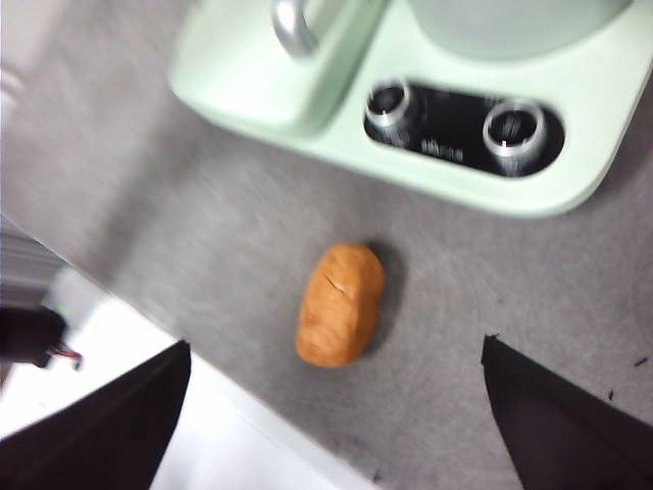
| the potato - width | 0.055 m. |
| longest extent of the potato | 0.088 m. |
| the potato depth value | 0.316 m. |
